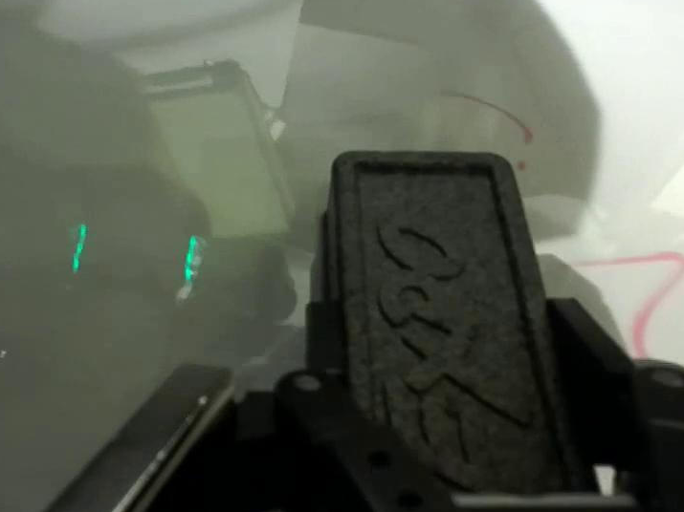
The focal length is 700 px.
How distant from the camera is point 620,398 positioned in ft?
0.424

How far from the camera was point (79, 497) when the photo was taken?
0.092 metres

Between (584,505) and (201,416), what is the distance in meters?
0.058

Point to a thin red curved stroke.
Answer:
[493, 110]

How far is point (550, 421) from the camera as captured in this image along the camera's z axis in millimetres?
142

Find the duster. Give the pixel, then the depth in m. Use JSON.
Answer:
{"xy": [440, 310], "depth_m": 0.157}

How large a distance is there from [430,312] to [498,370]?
0.019 m

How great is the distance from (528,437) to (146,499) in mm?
79

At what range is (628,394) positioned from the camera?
4.87 inches

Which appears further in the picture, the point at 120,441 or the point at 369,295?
the point at 369,295

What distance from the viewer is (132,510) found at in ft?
0.293

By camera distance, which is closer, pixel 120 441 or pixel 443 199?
pixel 120 441

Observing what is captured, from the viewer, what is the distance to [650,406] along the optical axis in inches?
4.51

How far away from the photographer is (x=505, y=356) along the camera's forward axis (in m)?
0.151

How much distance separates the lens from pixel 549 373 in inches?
5.81

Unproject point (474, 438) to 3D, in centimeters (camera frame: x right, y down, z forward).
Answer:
(2.6, 3.6, 13.9)

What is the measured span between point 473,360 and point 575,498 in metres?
0.053

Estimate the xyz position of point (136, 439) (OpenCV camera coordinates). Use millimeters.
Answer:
(-31, 28, 104)
